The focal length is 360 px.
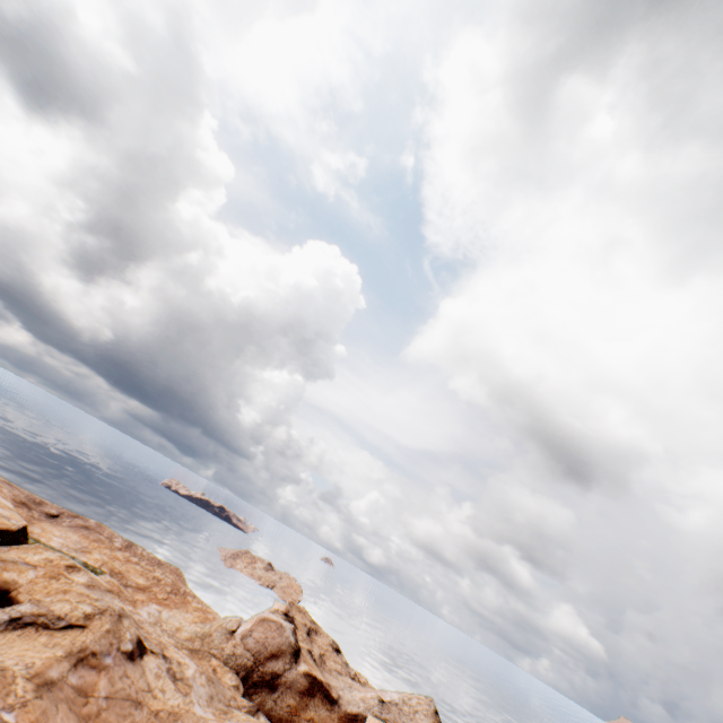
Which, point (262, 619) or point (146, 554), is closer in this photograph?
point (262, 619)

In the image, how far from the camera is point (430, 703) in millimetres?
40062

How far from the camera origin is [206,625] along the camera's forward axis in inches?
1516

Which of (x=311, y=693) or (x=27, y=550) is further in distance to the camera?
(x=311, y=693)

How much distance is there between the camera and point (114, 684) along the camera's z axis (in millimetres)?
18938

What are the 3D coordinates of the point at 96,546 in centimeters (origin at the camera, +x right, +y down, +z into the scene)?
(-2865, 1997, 3909)

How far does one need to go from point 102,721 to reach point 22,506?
27867mm

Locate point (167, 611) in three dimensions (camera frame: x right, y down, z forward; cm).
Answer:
(-2003, 2587, 3738)

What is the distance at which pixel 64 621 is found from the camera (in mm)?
19266

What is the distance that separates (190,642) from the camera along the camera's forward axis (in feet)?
113

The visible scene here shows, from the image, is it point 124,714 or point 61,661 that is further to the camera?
point 124,714

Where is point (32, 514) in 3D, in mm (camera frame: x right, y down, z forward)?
(-32765, 15231, 35969)

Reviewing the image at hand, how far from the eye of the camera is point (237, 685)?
32219 millimetres

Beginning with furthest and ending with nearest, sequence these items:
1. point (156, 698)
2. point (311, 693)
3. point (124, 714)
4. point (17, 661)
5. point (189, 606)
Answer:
point (189, 606)
point (311, 693)
point (156, 698)
point (124, 714)
point (17, 661)

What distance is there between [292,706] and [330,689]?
3706mm

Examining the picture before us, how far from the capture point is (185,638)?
34406 millimetres

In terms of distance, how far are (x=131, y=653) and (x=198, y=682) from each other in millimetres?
6959

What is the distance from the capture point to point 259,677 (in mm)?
33938

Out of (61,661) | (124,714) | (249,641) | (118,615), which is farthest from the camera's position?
(249,641)

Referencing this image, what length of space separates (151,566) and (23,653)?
31.4 meters

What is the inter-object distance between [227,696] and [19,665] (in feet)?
59.4

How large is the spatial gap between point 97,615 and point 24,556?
6209 mm

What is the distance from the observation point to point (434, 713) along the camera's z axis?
38688 millimetres
